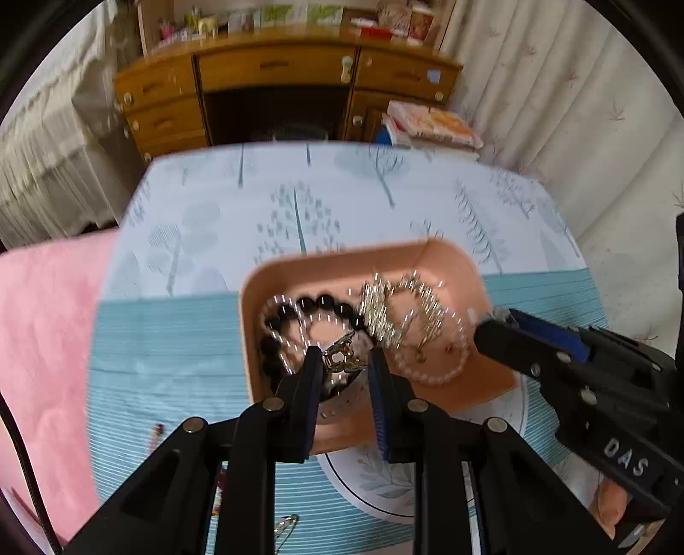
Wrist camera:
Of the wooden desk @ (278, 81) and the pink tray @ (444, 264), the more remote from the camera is the wooden desk.
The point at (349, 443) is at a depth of 0.13 m.
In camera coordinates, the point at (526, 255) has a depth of 0.27 m.
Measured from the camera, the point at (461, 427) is 0.07 m away.
